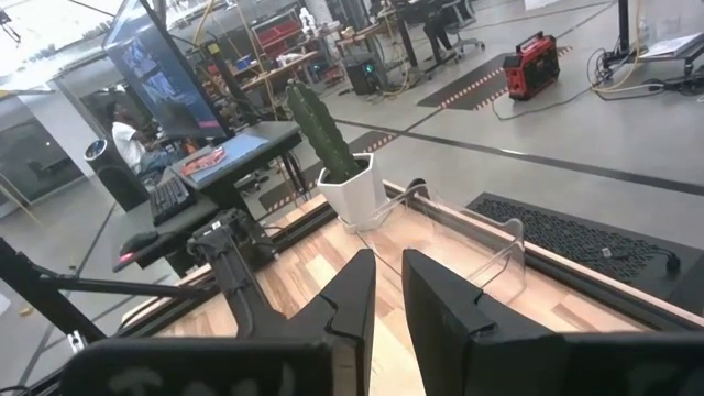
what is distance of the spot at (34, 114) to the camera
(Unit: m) 4.49 m.
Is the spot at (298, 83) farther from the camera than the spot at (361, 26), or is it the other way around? The spot at (361, 26).
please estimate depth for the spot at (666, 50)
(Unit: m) 2.62 m.
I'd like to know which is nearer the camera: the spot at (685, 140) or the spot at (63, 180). The spot at (685, 140).
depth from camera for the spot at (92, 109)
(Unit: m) 4.64 m.
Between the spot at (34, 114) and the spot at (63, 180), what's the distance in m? 0.89 m.
